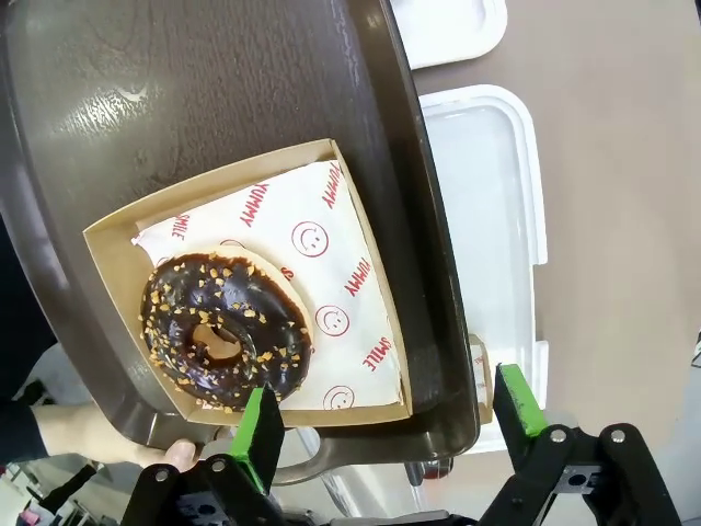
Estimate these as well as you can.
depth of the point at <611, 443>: 3 in
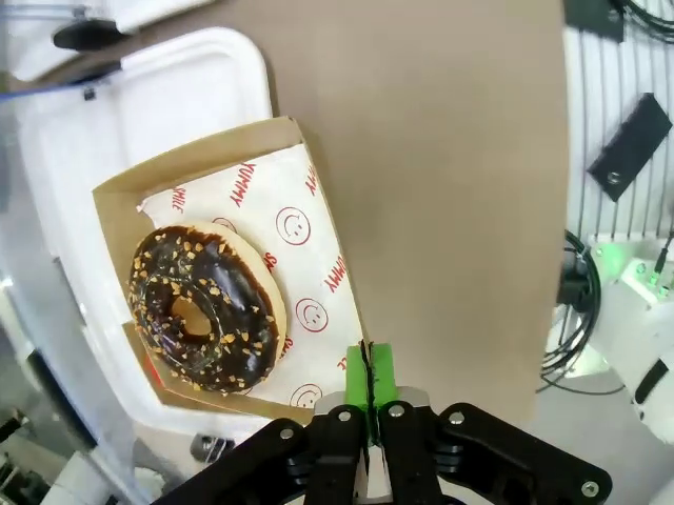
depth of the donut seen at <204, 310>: 7 in
